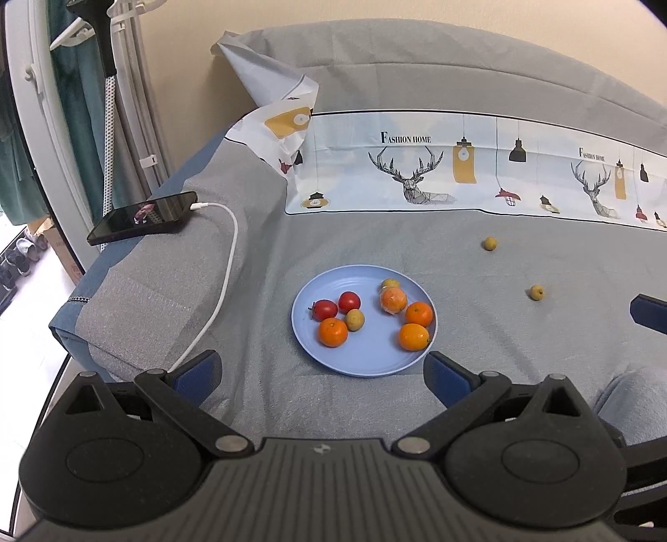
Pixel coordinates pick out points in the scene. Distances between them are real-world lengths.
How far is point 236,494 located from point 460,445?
0.047 metres

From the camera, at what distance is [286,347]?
1.316 ft

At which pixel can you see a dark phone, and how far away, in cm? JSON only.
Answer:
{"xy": [144, 217], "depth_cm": 33.8}

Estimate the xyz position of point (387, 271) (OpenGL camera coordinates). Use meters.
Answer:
(0.095, 0.011, -0.473)

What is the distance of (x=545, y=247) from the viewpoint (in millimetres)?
534

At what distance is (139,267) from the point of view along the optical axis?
280mm

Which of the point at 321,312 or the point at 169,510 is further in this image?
the point at 321,312

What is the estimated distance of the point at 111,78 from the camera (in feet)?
1.577

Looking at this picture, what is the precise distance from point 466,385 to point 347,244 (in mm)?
479

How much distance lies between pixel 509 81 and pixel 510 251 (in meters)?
0.467

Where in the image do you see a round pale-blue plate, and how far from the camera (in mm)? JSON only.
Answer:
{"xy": [366, 363], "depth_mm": 375}

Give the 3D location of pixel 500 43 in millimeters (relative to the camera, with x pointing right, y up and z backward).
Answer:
(449, 602, -526)

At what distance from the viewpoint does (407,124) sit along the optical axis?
2.215ft

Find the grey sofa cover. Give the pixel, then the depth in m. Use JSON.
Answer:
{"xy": [374, 242], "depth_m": 0.569}

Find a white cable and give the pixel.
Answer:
[228,269]

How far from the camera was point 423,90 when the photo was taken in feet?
2.051

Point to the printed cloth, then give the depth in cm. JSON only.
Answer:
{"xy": [458, 167], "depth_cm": 71.6}

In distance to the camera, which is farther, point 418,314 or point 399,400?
point 418,314

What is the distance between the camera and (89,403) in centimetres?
7.1

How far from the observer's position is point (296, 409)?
335 millimetres

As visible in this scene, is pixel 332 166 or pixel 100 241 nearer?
pixel 100 241

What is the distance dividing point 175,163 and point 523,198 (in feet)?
3.696
